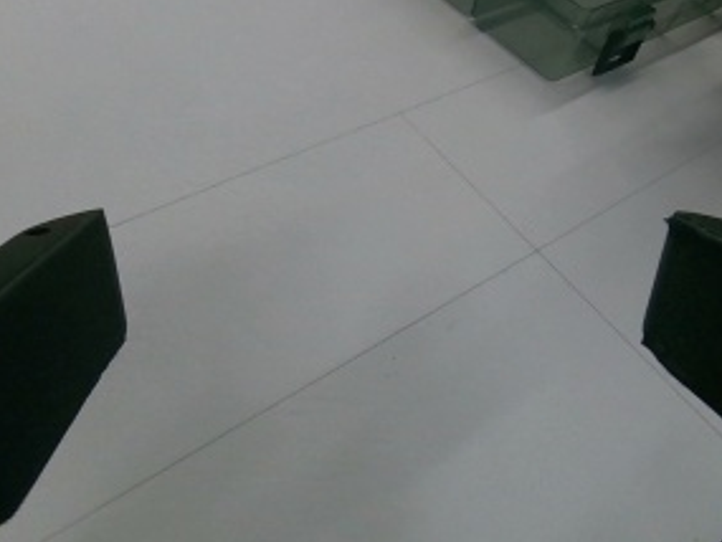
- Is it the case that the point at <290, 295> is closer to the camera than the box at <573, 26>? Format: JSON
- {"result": true}
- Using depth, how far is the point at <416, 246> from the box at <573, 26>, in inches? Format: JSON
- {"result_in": 5.3}
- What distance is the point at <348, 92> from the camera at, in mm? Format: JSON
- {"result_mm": 265}
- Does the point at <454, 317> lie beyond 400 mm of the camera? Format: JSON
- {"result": false}
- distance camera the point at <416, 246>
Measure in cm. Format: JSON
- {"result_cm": 21.7}
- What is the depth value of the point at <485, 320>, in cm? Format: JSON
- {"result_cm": 20.1}
